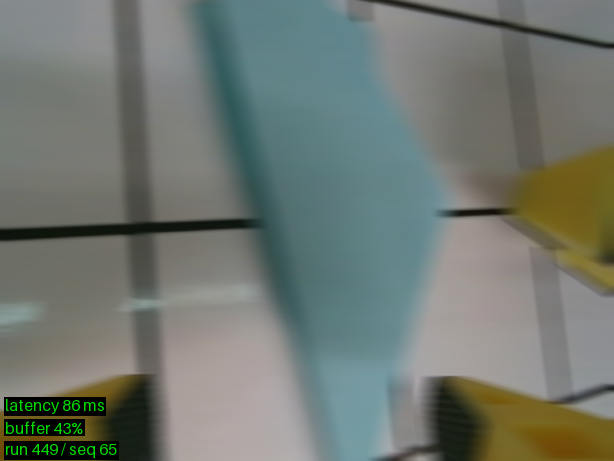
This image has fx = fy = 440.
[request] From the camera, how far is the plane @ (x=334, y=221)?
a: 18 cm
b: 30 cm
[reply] a
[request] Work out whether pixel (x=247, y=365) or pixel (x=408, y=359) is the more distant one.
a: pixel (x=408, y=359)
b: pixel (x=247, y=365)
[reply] a
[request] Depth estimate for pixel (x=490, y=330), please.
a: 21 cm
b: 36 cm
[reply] a
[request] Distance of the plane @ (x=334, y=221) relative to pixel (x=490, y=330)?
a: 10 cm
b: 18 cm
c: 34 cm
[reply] a
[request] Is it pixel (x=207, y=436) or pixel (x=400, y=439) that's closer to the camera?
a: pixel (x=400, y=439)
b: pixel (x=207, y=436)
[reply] b
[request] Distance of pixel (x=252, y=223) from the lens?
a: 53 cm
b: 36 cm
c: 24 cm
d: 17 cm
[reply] d
